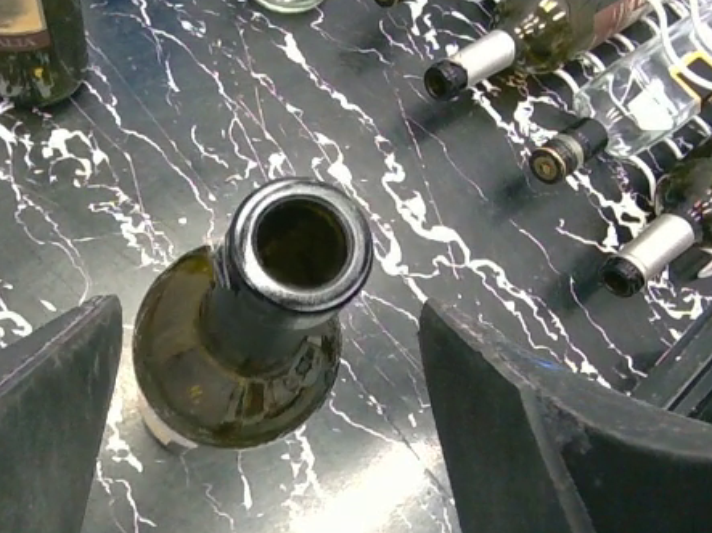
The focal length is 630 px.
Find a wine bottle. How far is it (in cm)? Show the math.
Position in the image: (645, 97)
Edges: (632, 54), (679, 124)
Size in the image = sqrt((679 - 632)^2 + (124 - 54)^2) = 84 px
Physical size ≈ 6.2 cm
Distance = focal length * physical size / size in the image = 630 * 6.2 / 84 = 46.5 cm
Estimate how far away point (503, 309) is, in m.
0.452
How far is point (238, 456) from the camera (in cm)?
38.4
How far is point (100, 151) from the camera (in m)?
0.436
